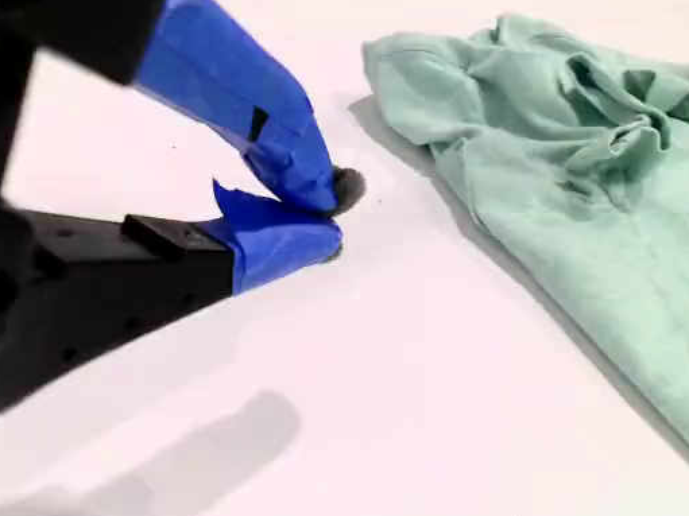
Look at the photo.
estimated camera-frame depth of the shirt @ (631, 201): 7.0 inches
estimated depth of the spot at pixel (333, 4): 15.4 inches
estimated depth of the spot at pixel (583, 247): 6.3 inches
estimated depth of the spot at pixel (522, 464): 4.7 inches
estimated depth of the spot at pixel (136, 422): 5.6 inches
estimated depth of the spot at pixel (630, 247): 6.3 inches
